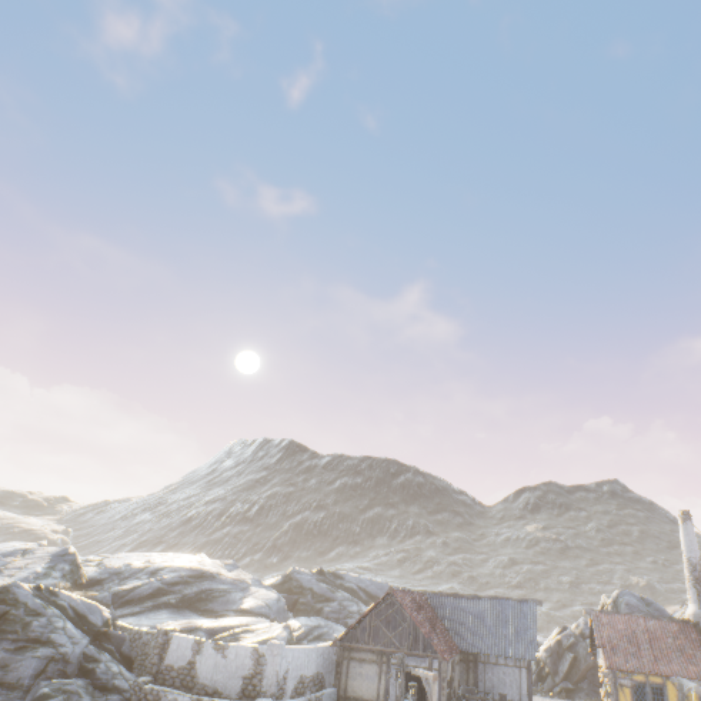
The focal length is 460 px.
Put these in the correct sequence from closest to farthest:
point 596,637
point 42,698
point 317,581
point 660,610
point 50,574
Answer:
point 42,698, point 596,637, point 50,574, point 660,610, point 317,581

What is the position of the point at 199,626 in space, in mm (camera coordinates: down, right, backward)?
(16988, -8978, -27488)

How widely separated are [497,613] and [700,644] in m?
11.2

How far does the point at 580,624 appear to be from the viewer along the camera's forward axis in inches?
1296

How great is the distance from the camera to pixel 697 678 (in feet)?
69.9

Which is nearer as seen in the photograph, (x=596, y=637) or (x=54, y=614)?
(x=54, y=614)

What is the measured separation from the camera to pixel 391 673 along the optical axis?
2173cm

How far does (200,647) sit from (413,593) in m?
12.2

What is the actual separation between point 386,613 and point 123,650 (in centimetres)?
1332

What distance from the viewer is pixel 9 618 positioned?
21001 mm

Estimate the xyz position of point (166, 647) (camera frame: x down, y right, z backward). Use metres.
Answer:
(14.61, -8.76, -22.04)

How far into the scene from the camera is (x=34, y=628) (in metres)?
20.5

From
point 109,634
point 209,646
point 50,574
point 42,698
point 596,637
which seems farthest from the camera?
point 50,574

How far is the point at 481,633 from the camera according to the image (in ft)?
84.8

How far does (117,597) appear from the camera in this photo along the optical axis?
30.1m

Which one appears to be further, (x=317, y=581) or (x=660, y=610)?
(x=317, y=581)

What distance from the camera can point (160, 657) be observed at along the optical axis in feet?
71.5

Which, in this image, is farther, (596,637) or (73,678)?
(596,637)

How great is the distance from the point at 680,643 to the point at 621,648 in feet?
11.0

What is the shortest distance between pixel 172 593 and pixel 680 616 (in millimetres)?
35328

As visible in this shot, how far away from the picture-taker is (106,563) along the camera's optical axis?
35502mm

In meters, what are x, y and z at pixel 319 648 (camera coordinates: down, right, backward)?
(15.59, -1.49, -22.68)

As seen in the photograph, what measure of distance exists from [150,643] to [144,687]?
2.35m
